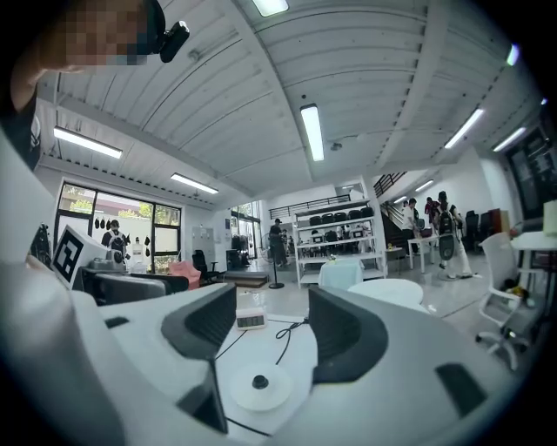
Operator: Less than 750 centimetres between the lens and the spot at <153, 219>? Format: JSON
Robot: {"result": true}
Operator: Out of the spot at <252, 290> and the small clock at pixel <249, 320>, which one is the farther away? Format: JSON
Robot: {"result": "spot at <252, 290>"}
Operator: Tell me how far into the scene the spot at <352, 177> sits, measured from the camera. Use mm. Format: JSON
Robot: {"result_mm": 3036}
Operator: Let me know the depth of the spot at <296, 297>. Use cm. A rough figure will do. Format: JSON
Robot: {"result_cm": 238}
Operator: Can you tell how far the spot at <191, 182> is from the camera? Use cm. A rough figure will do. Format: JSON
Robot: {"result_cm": 236}
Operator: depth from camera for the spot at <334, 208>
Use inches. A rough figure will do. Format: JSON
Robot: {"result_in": 118}
